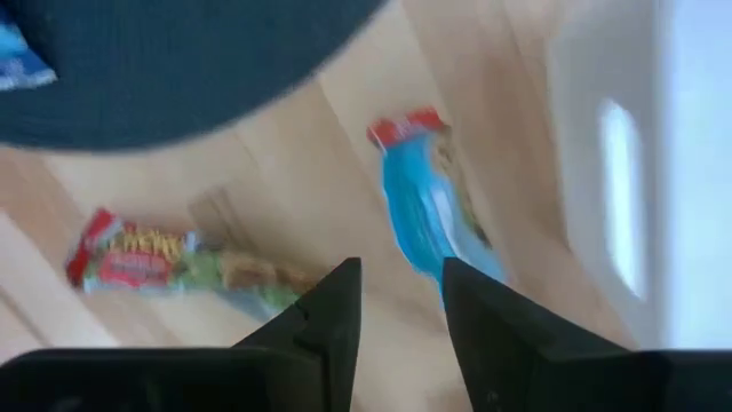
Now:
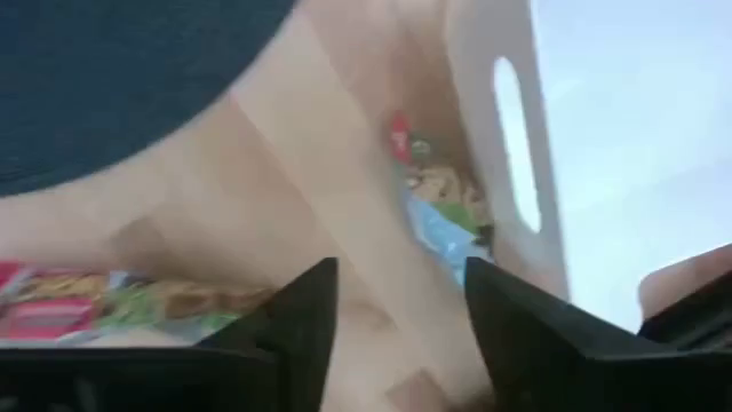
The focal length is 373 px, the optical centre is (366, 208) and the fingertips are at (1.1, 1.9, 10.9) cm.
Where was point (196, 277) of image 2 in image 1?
[260, 250]
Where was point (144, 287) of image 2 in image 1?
[214, 253]
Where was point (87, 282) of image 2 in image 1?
[166, 240]
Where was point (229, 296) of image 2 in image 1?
[287, 274]
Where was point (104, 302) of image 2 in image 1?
[179, 260]
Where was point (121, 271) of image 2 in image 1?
[196, 234]
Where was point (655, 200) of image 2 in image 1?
out of view
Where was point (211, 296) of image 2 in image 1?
[270, 272]
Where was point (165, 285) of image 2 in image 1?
[231, 255]
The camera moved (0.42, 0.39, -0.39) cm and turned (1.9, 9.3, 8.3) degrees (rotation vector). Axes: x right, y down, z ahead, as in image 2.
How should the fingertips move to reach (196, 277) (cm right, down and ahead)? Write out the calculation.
Same point in image 1: (260, 250)
Lens distortion: small
With the camera's turn undone = (260, 250) rotated by (-1.9, -9.3, -8.3) degrees = (199, 286)
Disparity in y = 286 - 277 = 9 px, too small to triangulate
Depth ≈ 18.8 cm
Right of the camera = (x - centre x) × depth / focal length = (196 - 366) × 18.8 / 373 = -8.6 cm
Down from the camera = (y - centre y) × depth / focal length = (277 - 208) × 18.8 / 373 = 3.5 cm
Offset = (right, down, depth) - fingertips = (-8.6, 3.5, 18.8) - (1.1, 1.9, 10.9) = (-9.7, 1.6, 7.9) cm
Between the fingers? no
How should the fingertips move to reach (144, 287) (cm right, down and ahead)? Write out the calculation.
Same point in image 1: (214, 253)
Lens distortion: small
With the camera's turn undone = (214, 253) rotated by (-1.9, -9.3, -8.3) degrees = (147, 298)
Disparity in y = 298 - 287 = 11 px
Pixels from centre = 298 - 208 = 90 px
Depth = (focal length × move down - pixels from centre × move ahead) / disparity = (373 × 0.39 - 90 × (-0.39)) / 11 = (145.47 - (-35.1)) / 11 = 180.57 / 11 = 16.4 cm
Right of the camera = (x - centre x) × depth / focal length = (144 - 366) × 16.4 / 373 = -9.8 cm
Down from the camera = (y - centre y) × depth / focal length = (287 - 208) × 16.4 / 373 = 3.5 cm
Offset = (right, down, depth) - fingertips = (-9.8, 3.5, 16.4) - (1.1, 1.9, 10.9) = (-10.9, 1.6, 5.5) cm
Between the fingers? no
